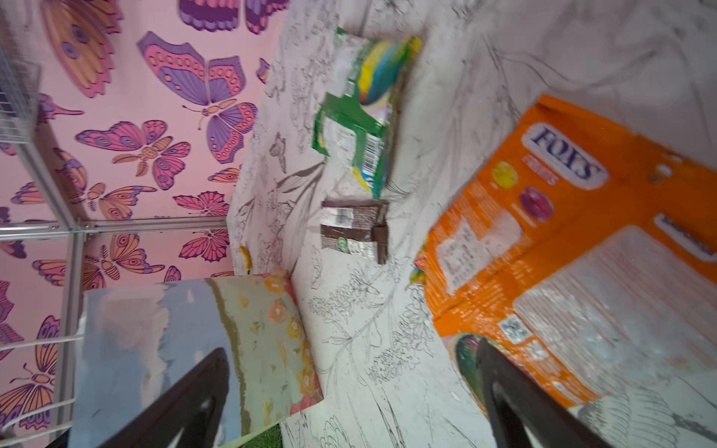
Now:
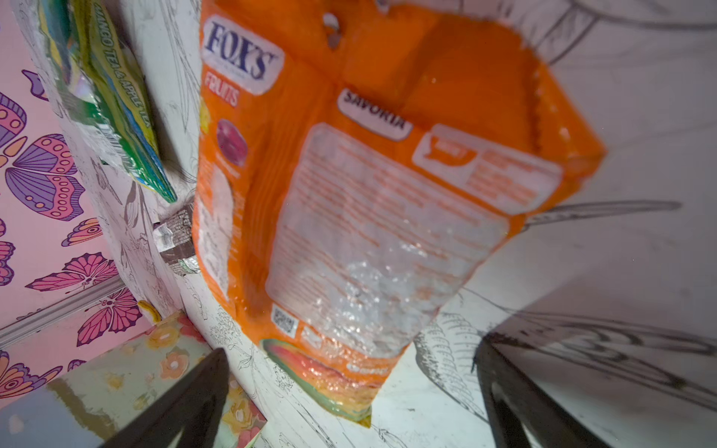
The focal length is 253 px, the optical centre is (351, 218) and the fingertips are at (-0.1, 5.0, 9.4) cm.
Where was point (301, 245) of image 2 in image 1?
[579, 290]
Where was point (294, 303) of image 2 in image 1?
[539, 322]
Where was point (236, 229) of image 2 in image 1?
[507, 255]
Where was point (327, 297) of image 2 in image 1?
[578, 331]
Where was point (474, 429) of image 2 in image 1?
out of view
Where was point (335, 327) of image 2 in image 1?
[569, 352]
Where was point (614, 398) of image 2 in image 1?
out of view
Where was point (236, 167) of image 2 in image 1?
[535, 220]
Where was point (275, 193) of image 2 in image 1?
[567, 249]
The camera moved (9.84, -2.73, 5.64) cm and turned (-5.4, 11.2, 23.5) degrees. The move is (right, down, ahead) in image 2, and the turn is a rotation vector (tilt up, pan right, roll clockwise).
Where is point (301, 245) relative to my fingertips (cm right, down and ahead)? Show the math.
In image 1: (579, 290)
Lens distortion: small
Corrected for the turn = (579, 290) rotated by (5.4, -11.2, -23.5) degrees = (505, 184)
Disparity in x = 505 - 301 = 204 px
Pixels from centre = 505 - 351 = 154 px
Depth = (focal length * move right - pixels from centre * move ahead) / disparity = (253 * 9.84 - 154 * 5.64) / 204 = (2489.52 - 868.56) / 204 = 1620.96 / 204 = 7.9 cm
Right of the camera = (x - centre x) * depth / focal length = (301 - 351) * 7.9 / 253 = -1.6 cm
Down from the camera = (y - centre y) * depth / focal length = (245 - 218) * 7.9 / 253 = 0.8 cm
From the fingertips = (right, down, depth) - fingertips = (-1.6, 0.8, 7.9) - (-0.1, 5.0, 9.4) = (-1.5, -4.2, -1.5) cm
Would the fingertips close on that exact spot? no
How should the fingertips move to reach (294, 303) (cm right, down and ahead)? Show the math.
In image 1: (539, 322)
Lens distortion: small
Corrected for the turn = (539, 322) rotated by (5.4, -11.2, -23.5) degrees = (486, 223)
Disparity in x = 486 - 294 = 192 px
Pixels from centre = 486 - 351 = 135 px
Depth = (focal length * move right - pixels from centre * move ahead) / disparity = (253 * 9.84 - 135 * 5.64) / 192 = (2489.52 - 761.4) / 192 = 1728.12 / 192 = 9.0 cm
Right of the camera: about -2.0 cm
Down from the camera: about 2.8 cm
From the fingertips = (right, down, depth) - fingertips = (-2.0, 2.8, 9.0) - (-0.1, 5.0, 9.4) = (-1.9, -2.2, -0.4) cm
Would the fingertips close on that exact spot? no
